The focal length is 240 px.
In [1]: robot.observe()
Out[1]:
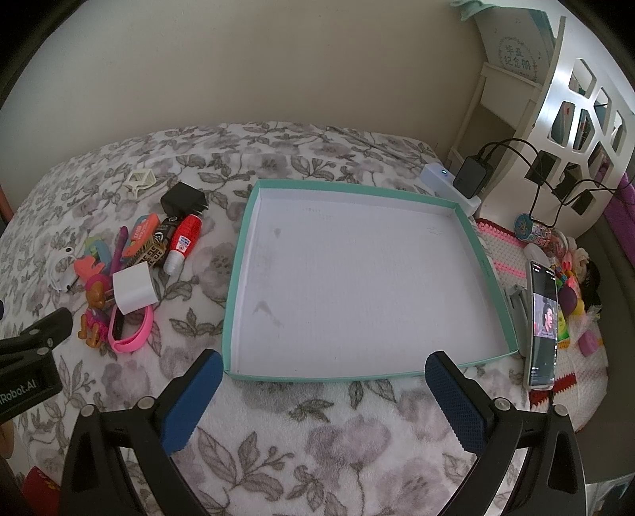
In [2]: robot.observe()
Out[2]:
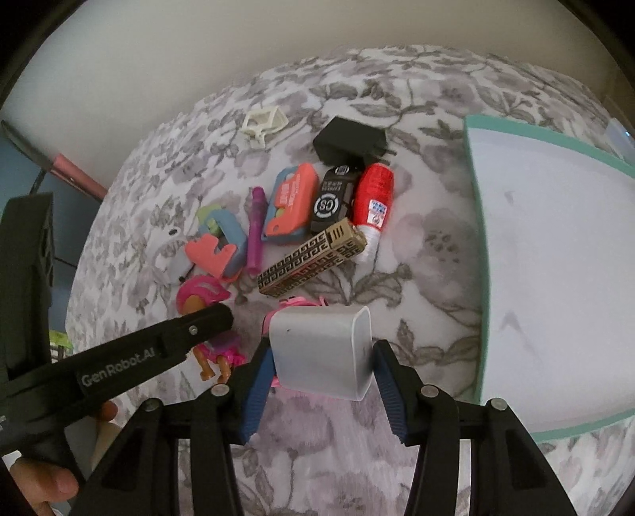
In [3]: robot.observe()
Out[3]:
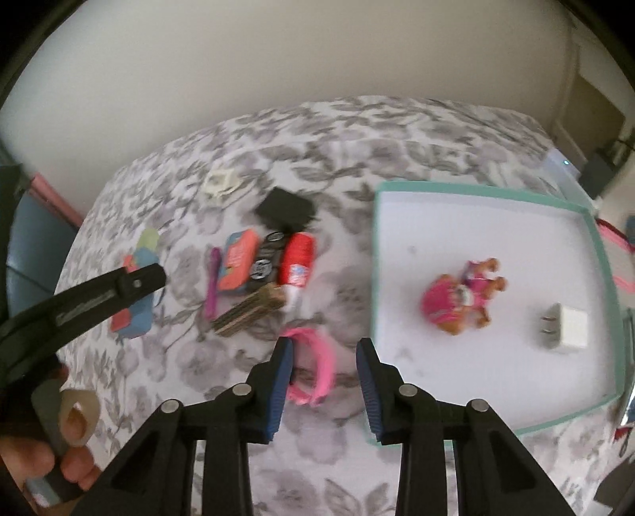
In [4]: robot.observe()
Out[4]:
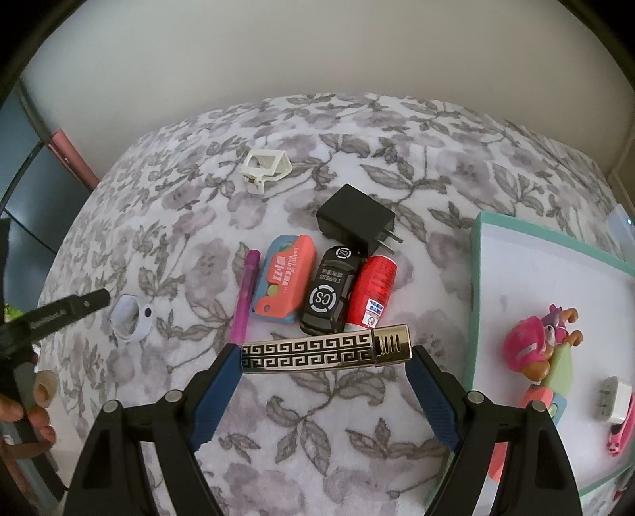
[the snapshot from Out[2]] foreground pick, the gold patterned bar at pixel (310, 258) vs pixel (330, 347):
pixel (330, 347)
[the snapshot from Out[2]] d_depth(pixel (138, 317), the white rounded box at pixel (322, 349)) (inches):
6.0
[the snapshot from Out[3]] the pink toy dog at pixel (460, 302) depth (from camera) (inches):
6.1
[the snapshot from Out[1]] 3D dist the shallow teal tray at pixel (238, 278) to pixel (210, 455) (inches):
6.3
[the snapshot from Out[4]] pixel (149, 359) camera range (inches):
7.5
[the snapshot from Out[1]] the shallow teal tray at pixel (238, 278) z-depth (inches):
8.4
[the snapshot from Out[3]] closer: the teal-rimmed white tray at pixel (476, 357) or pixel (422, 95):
teal-rimmed white tray at pixel (476, 357)
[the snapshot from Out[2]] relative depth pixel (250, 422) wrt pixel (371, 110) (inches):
-5.7
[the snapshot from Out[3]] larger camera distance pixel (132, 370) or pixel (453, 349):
pixel (132, 370)
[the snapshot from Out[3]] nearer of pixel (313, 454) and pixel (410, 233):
pixel (313, 454)
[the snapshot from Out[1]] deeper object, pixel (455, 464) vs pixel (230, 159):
pixel (230, 159)
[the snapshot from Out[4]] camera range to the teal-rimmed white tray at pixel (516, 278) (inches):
6.2
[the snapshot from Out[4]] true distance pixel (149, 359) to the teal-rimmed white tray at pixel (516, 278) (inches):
13.7
